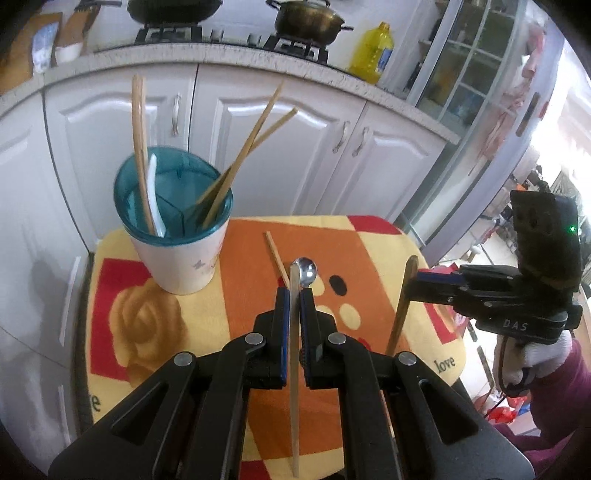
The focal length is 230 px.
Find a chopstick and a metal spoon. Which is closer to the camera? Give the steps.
Chopstick: pixel (138, 82), depth ≈ 14.5 cm
Metal spoon: pixel (308, 272), depth ≈ 31.5 cm
Comparison: 14.5 < 31.5
Closer to the camera: chopstick
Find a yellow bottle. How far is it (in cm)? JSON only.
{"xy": [372, 54], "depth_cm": 72.2}
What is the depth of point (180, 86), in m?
0.376
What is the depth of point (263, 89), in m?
0.445
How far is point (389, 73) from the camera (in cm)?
92.1
